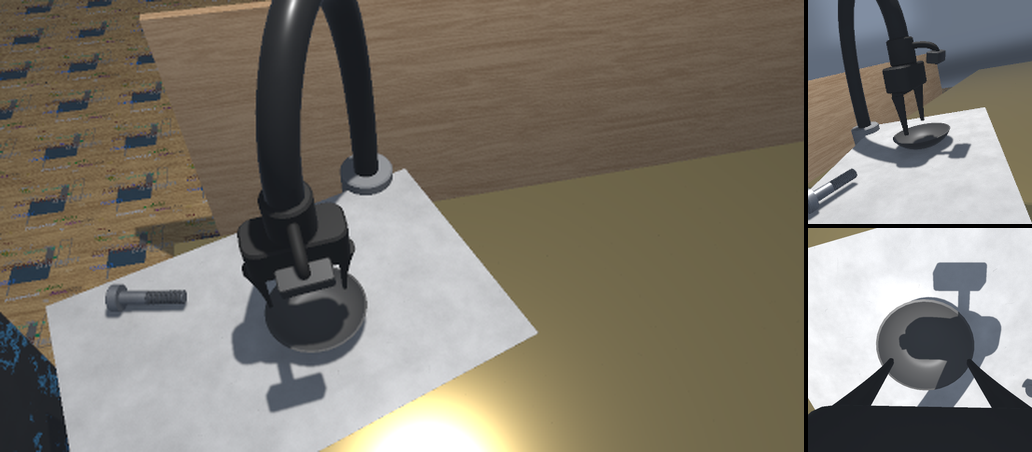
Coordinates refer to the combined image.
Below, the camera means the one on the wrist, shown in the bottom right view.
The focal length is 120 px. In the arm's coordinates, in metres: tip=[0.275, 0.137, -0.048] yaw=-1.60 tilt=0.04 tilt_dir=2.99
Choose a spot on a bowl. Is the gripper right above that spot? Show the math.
Bowl: at (925, 344)
Where the gripper would land: (929, 348)
Gap right in the image ≈ -0.007 m
Gap up in the image ≈ 0.007 m
Image right, in the arm's axes = (cos(yaw), sin(yaw)) = (cos(-1.60), sin(-1.60)) = (-0.029, -1.000)
Image up, in the arm's axes = (-sin(yaw), cos(yaw)) = (1.000, -0.029)
Move = gap right × image right + gap up × image up = -0.007 × (-0.029, -1.000) + 0.007 × (1.000, -0.029) = (0.007, 0.007) m
Target = tip + move = (0.275, 0.137) + (0.007, 0.007) = (0.282, 0.144) m
Distance to move = √(0.007² + 0.007²) = 0.010 m
Lined up (within 0.02 m)? 0.010 < 0.02, so yes
